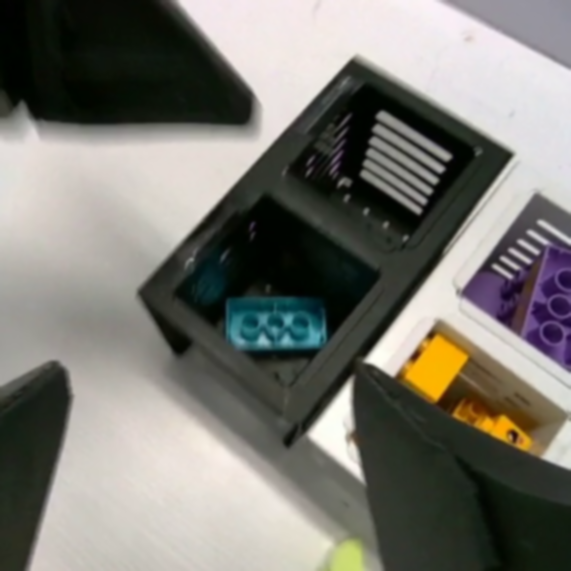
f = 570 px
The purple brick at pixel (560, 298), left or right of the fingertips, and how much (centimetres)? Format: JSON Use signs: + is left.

{"left_cm": -17.8}

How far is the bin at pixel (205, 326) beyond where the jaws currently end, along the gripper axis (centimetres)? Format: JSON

{"result_cm": 9.1}

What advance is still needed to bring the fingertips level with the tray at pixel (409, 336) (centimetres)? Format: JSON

{"result_cm": 8.4}

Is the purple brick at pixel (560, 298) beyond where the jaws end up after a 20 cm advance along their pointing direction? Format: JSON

{"result": false}

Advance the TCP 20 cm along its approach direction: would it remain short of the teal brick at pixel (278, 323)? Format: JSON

{"result": false}

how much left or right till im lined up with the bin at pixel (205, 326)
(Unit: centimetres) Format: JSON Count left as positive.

{"left_cm": 0.9}

